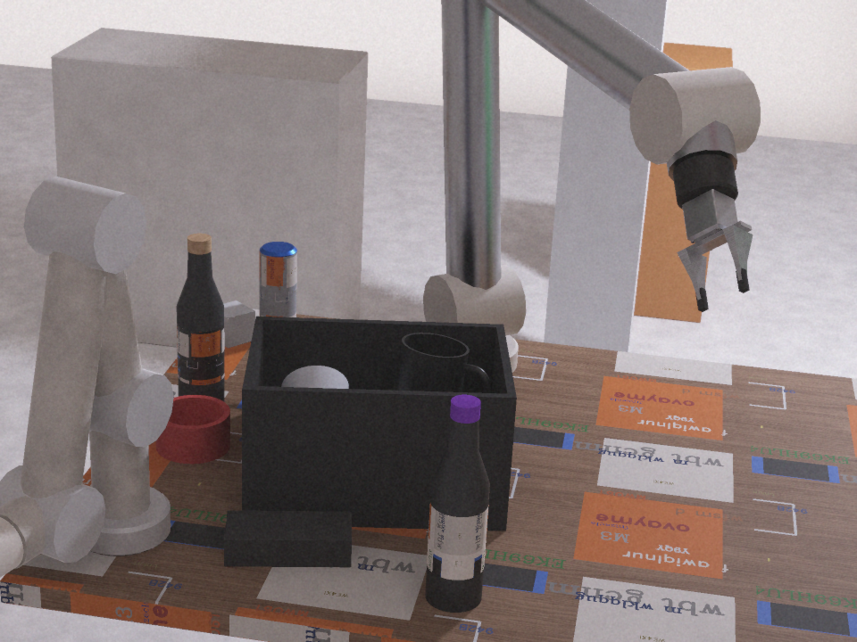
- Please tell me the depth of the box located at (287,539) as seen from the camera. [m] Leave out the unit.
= 1.64
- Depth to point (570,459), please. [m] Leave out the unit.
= 1.90
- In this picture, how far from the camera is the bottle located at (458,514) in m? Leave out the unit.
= 1.54
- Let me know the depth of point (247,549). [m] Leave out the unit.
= 1.64
